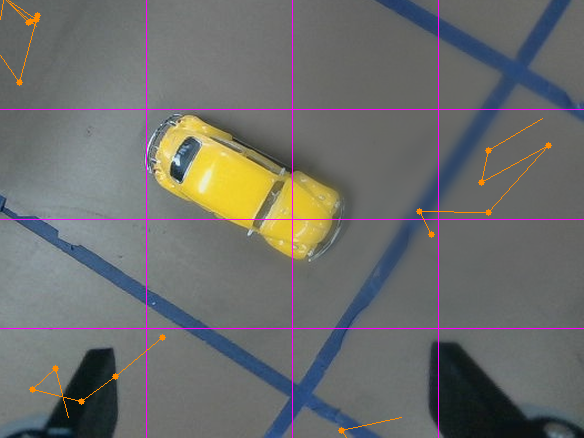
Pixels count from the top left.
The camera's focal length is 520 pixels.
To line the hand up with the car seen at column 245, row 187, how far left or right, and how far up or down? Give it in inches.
left by 0.2 inches; up by 1.4 inches
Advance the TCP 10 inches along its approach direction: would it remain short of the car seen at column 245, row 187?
nope
